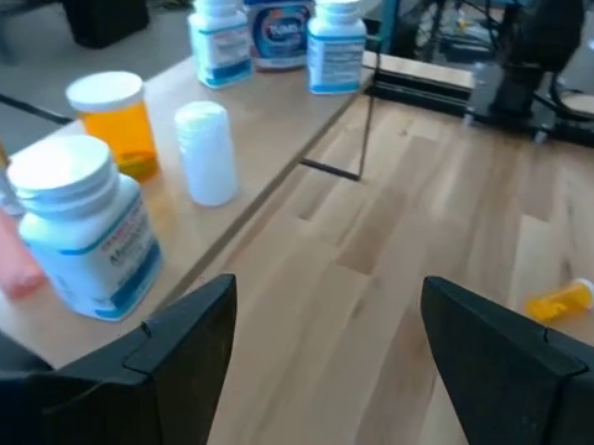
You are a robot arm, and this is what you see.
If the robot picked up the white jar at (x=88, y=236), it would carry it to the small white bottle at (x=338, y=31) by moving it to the right in the frame.
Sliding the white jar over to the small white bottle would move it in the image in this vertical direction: up.
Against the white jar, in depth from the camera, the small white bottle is farther.
